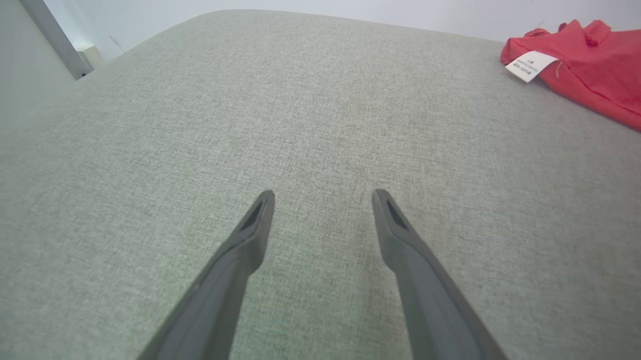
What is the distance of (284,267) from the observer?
4.85 inches

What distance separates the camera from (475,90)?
20.2 cm

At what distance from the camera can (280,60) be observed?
0.754ft

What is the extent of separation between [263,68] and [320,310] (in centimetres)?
20.5

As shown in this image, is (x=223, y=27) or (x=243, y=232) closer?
(x=243, y=232)

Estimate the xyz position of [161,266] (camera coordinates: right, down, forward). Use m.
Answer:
(-0.083, 0.039, 0.124)

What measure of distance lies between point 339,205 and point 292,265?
4.2 centimetres

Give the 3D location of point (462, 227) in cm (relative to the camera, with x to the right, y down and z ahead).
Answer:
(7.8, 2.0, 13.2)

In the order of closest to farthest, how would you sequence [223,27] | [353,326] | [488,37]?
[353,326] < [223,27] < [488,37]

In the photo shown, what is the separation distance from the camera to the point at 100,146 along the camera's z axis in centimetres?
16.8

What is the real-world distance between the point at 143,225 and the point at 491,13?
63.6 cm

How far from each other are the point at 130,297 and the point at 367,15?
1.949 ft

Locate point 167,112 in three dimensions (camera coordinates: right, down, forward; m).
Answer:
(-0.119, -0.061, 0.186)

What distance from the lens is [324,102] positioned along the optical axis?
18.8cm

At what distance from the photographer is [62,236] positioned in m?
0.132

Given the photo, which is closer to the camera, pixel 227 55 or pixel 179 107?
pixel 179 107

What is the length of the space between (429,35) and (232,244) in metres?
0.341

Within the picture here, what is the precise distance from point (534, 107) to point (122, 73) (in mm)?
376

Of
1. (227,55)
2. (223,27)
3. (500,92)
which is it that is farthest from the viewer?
(223,27)

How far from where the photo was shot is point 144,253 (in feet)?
0.417

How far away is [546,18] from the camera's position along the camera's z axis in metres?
0.425

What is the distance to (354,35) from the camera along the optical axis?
0.278m

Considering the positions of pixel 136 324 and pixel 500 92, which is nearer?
pixel 136 324
